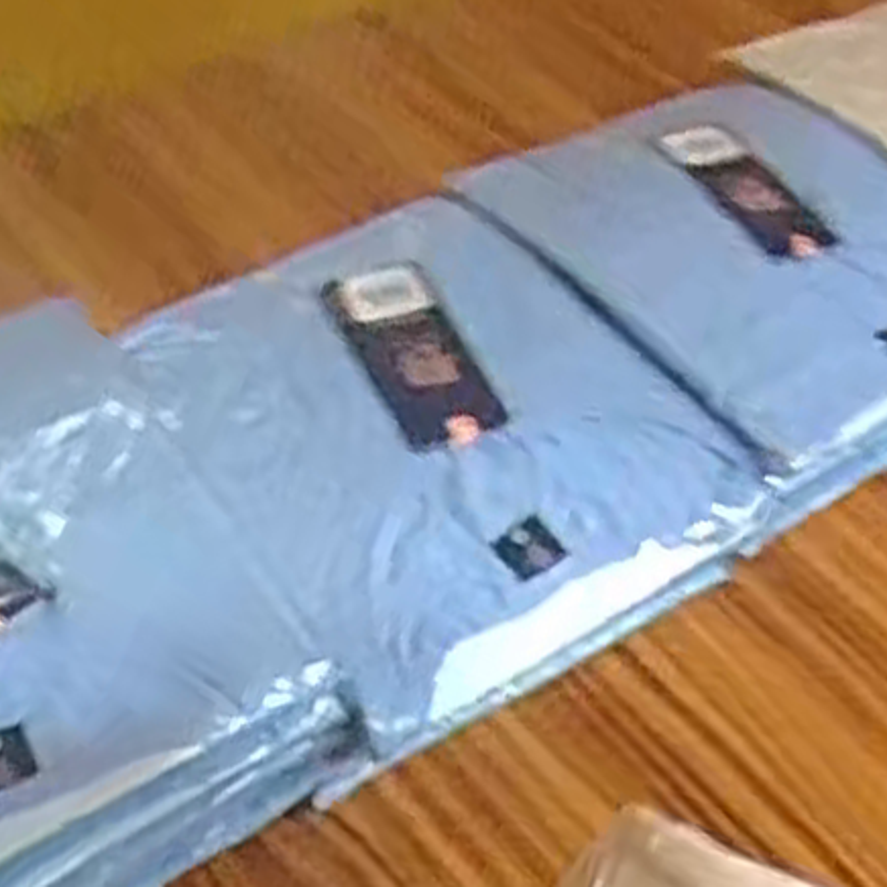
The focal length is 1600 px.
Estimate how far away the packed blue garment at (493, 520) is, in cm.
69.0
